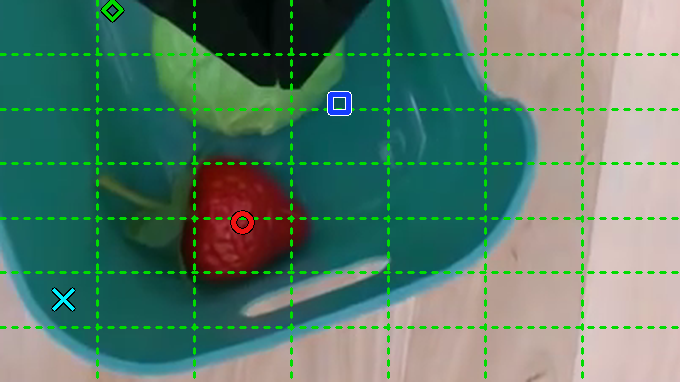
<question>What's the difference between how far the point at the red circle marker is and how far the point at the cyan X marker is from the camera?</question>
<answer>around 3.0 centimetres</answer>
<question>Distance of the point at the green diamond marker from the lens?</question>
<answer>around 15.3 centimetres</answer>
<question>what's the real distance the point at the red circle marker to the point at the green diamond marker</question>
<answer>around 7.5 centimetres</answer>
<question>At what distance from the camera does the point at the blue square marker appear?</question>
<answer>around 15.5 centimetres</answer>
